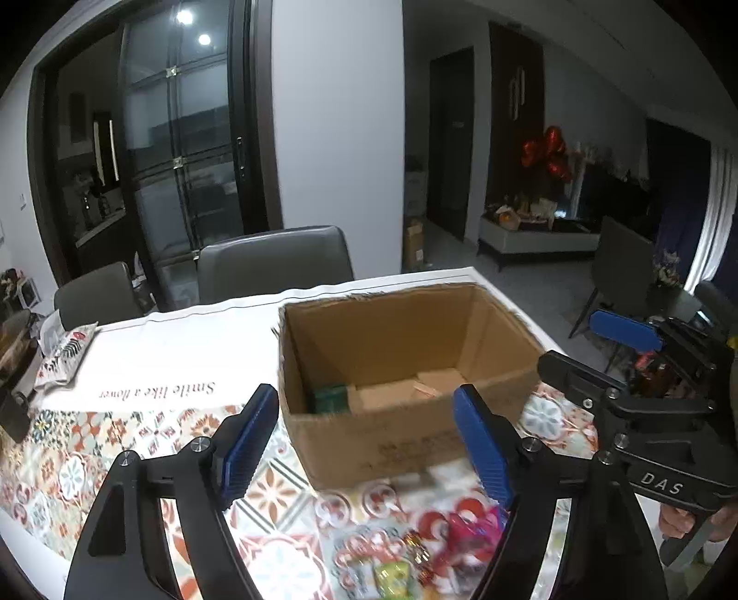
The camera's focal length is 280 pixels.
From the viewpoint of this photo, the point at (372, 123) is 1061 millimeters away.
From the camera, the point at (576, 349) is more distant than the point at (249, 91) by 500 millimeters.
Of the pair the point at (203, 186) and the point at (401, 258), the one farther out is the point at (401, 258).
